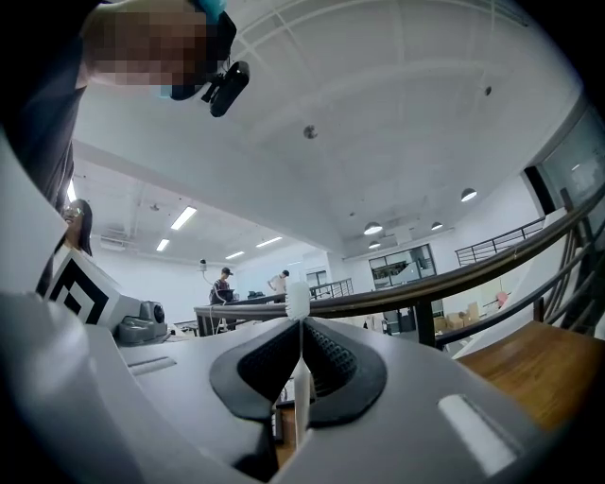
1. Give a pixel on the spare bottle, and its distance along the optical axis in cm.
not visible
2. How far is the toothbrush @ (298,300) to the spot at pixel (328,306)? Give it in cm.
48 cm
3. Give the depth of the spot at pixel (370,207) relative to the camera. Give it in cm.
440 cm
